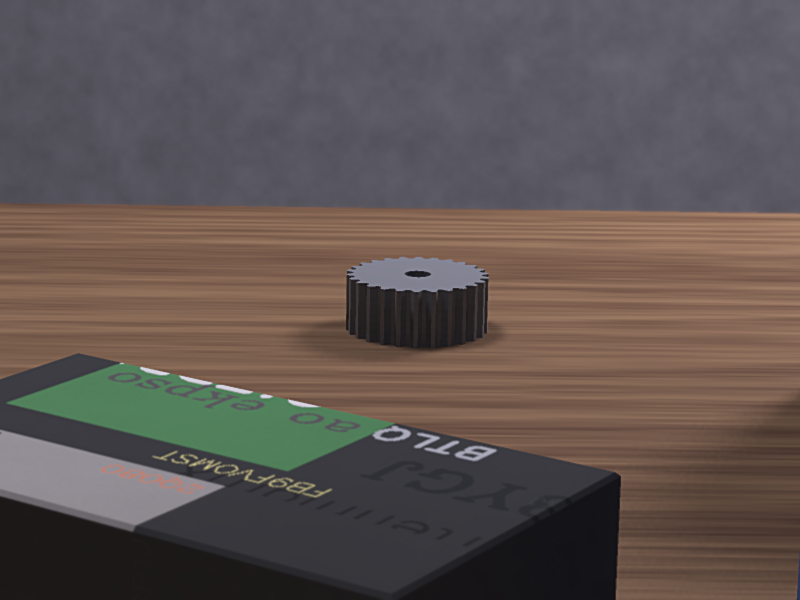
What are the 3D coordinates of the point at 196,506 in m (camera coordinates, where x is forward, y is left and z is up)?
(0.375, 0.032, -0.033)

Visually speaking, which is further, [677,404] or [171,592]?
[677,404]

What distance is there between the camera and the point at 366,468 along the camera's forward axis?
1.292 feet

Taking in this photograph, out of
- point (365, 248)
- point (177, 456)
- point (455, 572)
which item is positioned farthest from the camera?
point (365, 248)

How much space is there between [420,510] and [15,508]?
0.065m

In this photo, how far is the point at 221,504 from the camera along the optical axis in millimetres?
376

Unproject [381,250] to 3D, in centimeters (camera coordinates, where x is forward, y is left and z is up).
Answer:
(86.9, 0.7, 1.8)

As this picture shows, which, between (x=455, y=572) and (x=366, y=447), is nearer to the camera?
(x=455, y=572)

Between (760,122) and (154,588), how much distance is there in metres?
3.183

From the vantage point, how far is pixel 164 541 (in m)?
0.362

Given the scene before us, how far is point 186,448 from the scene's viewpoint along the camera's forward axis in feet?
1.320

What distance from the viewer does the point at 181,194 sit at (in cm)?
377.3

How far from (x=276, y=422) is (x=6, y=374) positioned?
1.008 ft

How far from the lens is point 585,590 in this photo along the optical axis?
39.0 centimetres

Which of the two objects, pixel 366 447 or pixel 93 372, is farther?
pixel 93 372

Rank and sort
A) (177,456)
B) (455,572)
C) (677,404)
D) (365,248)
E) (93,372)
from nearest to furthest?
(455,572), (177,456), (93,372), (677,404), (365,248)

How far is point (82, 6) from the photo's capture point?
3.743 meters

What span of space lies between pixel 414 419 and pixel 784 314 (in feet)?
0.572

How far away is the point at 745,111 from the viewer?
348.5 cm

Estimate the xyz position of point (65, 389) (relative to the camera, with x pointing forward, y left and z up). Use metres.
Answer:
(0.434, 0.061, -0.016)

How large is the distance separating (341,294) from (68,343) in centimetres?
10.7

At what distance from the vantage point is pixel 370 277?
2.479ft

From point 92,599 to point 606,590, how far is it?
3.41 inches
